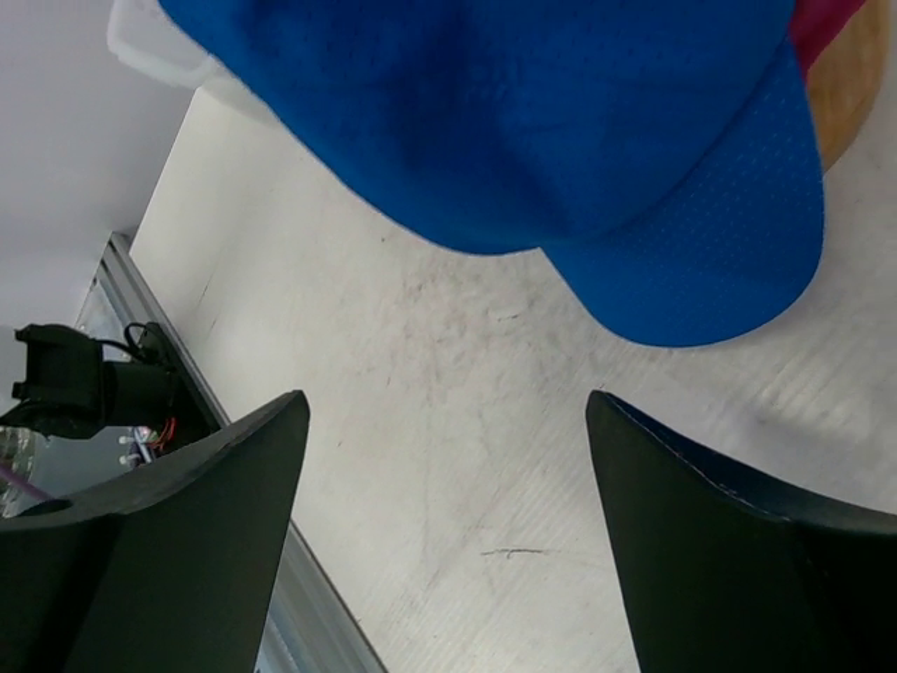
Operator: Of the wooden disc or the blue hat, which would a left-moving sweep hit last?
1) the wooden disc
2) the blue hat
Robot: 2) the blue hat
Operator: If we cropped this photo down to only its left half, would the blue hat still be in it?
1) yes
2) no
Robot: 2) no
Operator: Dragging both straight at the camera, does the blue hat reach it after the wooden disc?
1) yes
2) no
Robot: 2) no
Operator: Within the frame, could more equal-width items be lined up side by side to the left of the wooden disc than to its right?
1) yes
2) no
Robot: 1) yes
Operator: If a cord tied at the lens exactly reached the blue hat, would it be too short for the wooden disc?
1) no
2) yes
Robot: 2) yes
Operator: In a NumPy image array indexed as img[row, col] with row 0 at the top, is the row index of the blue brim larger than that of the blue hat?
1) yes
2) no
Robot: 1) yes
